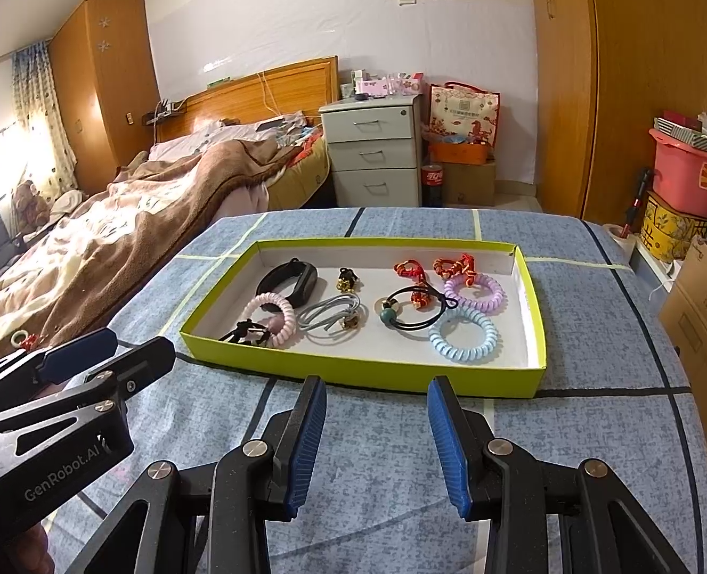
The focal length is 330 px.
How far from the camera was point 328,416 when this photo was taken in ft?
0.663

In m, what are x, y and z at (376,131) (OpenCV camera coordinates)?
(0.089, -0.643, 1.248)

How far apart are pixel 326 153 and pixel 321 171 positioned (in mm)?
96

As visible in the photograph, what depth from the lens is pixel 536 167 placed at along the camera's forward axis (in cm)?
150.4

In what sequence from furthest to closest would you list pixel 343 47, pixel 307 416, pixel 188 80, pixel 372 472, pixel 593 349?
pixel 188 80 → pixel 343 47 → pixel 593 349 → pixel 372 472 → pixel 307 416

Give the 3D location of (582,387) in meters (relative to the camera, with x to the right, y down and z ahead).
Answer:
(0.160, 0.069, 0.181)

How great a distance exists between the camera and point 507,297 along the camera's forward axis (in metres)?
0.268

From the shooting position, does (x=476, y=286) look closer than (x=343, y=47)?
Yes

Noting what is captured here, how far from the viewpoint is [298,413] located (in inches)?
3.70

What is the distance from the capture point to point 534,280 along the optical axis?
28.2cm

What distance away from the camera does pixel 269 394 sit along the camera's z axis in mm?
225

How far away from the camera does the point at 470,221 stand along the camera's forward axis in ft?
1.258

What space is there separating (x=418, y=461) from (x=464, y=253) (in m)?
0.199

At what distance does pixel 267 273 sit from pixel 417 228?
0.598 feet

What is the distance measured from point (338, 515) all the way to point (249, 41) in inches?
87.75

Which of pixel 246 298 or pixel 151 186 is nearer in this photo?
pixel 246 298

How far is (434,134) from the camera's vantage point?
1.449 m

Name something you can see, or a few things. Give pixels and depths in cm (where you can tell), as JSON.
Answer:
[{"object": "grey tie", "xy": [328, 319]}, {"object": "yellow-green box lid", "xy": [355, 369], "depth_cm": 20.6}, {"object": "black band", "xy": [289, 272]}, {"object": "purple coil tie", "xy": [476, 293]}, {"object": "blue coil tie", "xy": [458, 337]}, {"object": "pink coil tie", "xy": [269, 319]}]
